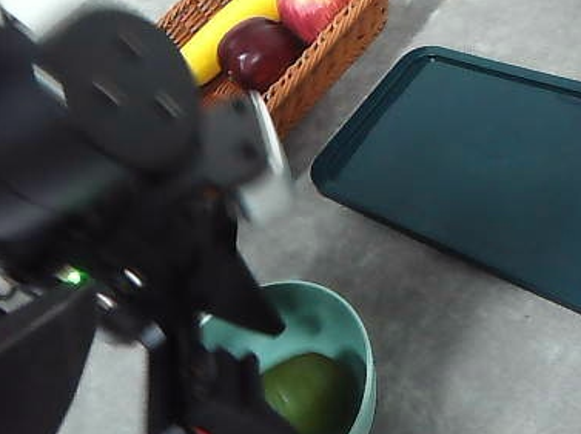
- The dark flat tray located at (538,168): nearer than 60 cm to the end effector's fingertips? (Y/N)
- Y
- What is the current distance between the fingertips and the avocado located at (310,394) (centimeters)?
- I'd put it at 26.5 cm.
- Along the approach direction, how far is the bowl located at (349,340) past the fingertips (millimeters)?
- That'd be 218 mm.
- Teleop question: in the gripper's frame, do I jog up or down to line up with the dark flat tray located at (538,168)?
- The gripper should go down.
